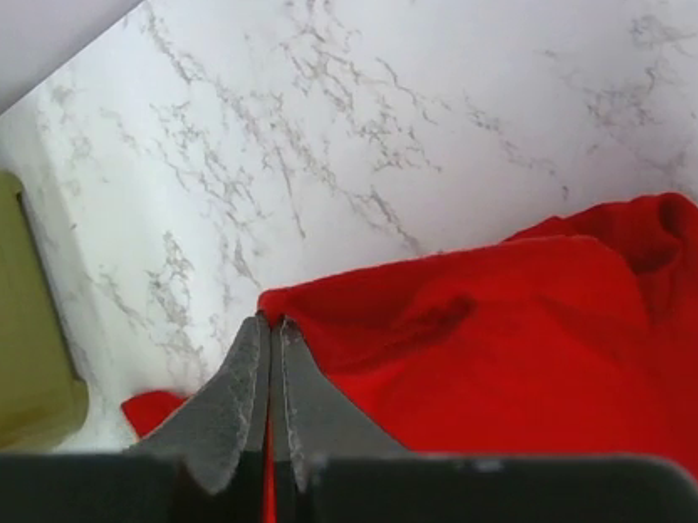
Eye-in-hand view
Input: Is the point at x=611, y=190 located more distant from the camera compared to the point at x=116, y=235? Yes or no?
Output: no
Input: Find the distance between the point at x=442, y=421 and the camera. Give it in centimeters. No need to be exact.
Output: around 47 centimeters
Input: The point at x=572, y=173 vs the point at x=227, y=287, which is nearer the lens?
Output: the point at x=572, y=173
